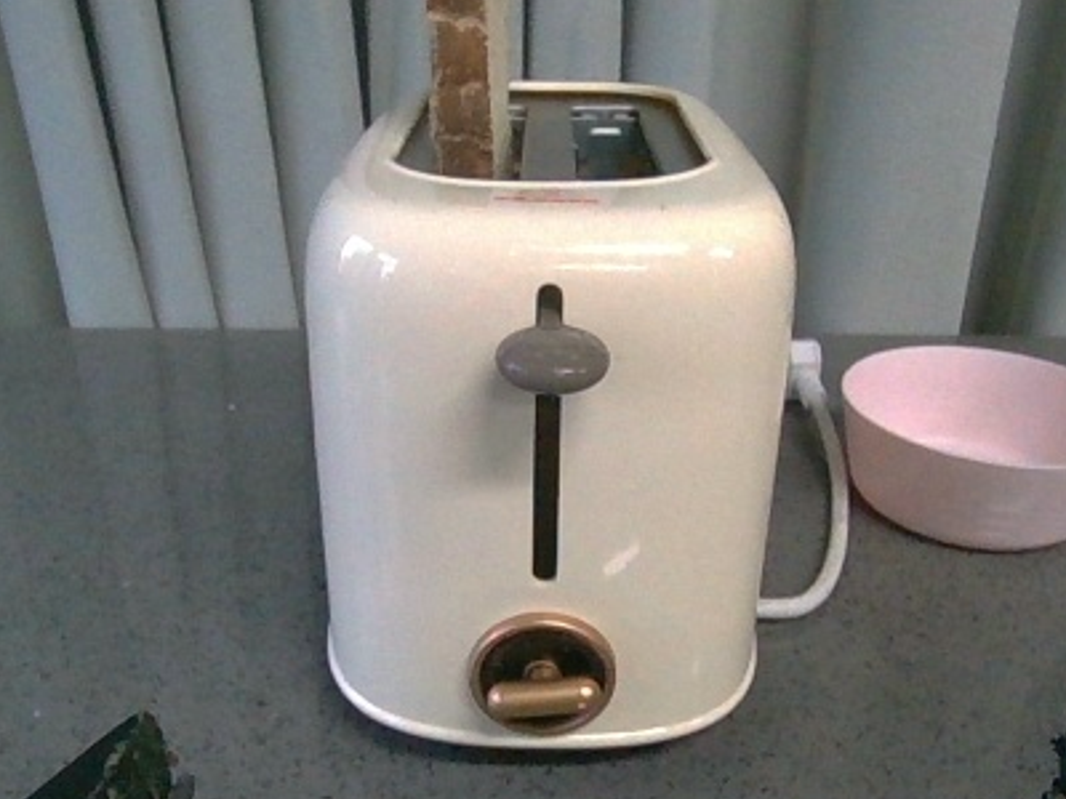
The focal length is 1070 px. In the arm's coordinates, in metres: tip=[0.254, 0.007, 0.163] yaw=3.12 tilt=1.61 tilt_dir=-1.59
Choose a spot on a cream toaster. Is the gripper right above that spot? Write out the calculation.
Cream toaster: at (550, 344)
Where the gripper would land: below the picture
Error right in the picture ≈ 0.002 m
Error up in the picture ≈ 0.136 m
Picture right, in the arm's axes = (cos(yaw), sin(yaw)) = (cos(3.12), sin(3.12)) = (-1.000, 0.022)
Picture up, in the arm's axes = (-sin(yaw), cos(yaw)) = (-0.022, -1.000)
Move = error right * picture right + error up * picture up = 0.002 * (-1.000, 0.022) + 0.136 * (-0.022, -1.000) = (-0.005, -0.136) m
New position = tip + move = (0.254, 0.007) + (-0.005, -0.136) = (0.249, -0.129) m
Distance to move = sqrt((-0.005)^2 + (-0.136)^2) = 0.136 m
Lined up (within 0.02 m)? 0.136 >= 0.02, so no
